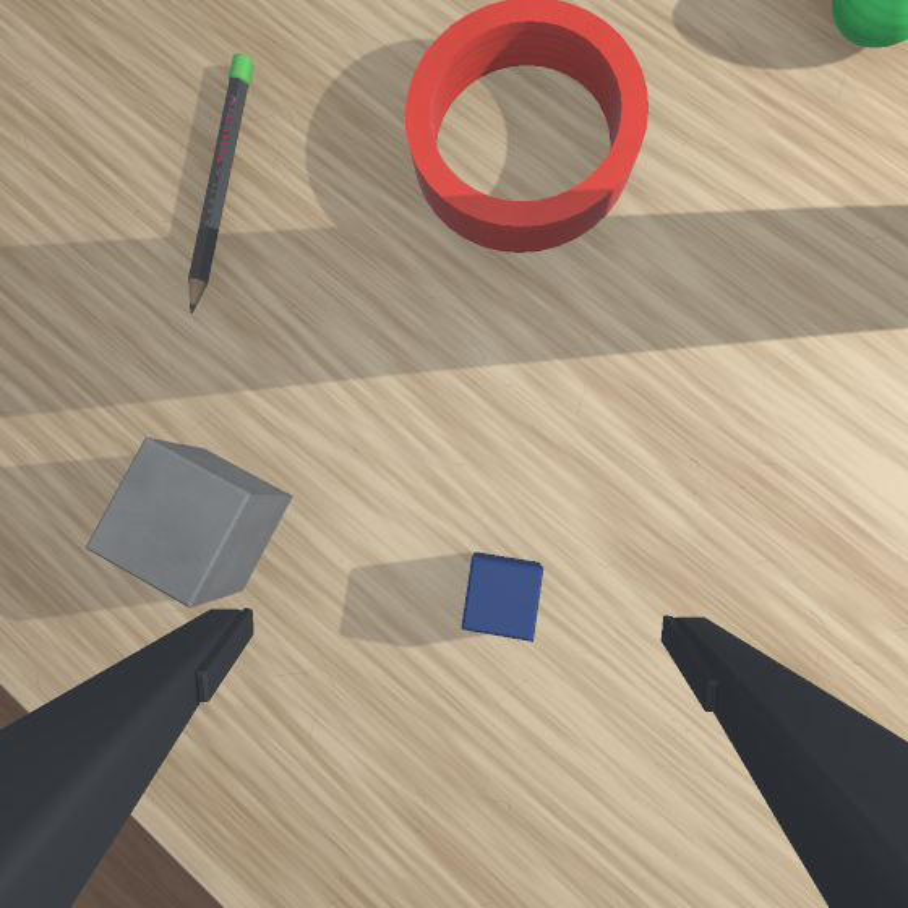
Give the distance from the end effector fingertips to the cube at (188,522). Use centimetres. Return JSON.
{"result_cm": 13.3}
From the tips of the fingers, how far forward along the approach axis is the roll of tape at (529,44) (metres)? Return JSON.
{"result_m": 0.178}
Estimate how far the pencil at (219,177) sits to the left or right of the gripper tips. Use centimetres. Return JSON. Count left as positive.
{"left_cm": 10.6}
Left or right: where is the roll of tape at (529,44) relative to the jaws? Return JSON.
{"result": "right"}
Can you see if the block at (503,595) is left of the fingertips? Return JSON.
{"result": false}
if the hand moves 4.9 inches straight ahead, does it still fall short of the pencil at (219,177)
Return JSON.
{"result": true}
